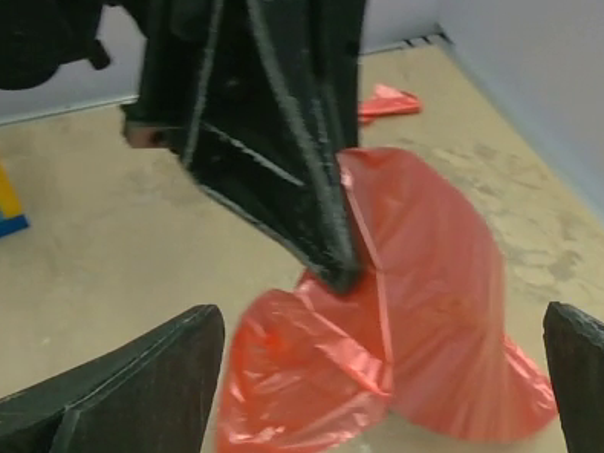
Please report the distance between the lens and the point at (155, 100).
22.7 cm.

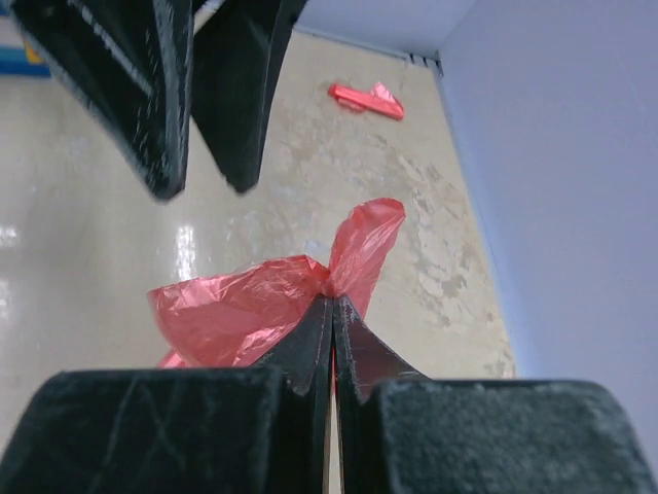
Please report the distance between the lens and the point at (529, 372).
56.5 cm.

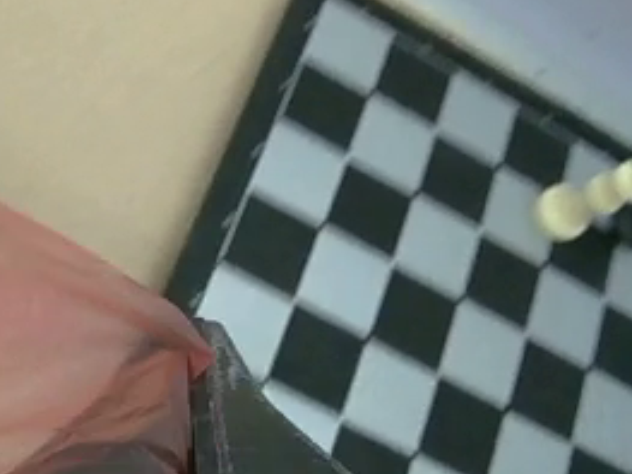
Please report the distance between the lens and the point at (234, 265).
38.6 cm.

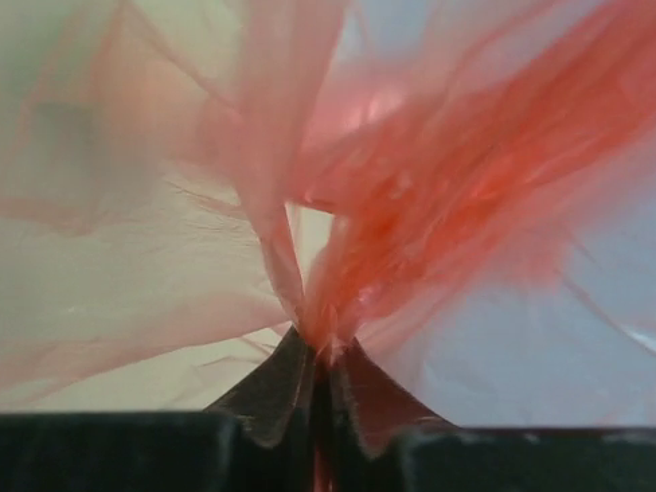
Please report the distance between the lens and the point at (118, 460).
3.2 cm.

